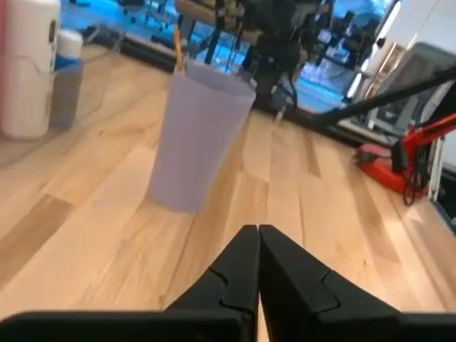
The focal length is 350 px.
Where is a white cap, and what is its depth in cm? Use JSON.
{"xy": [70, 44], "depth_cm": 35.5}
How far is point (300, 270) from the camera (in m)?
0.074
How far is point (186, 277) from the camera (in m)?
0.284
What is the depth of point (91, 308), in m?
0.231
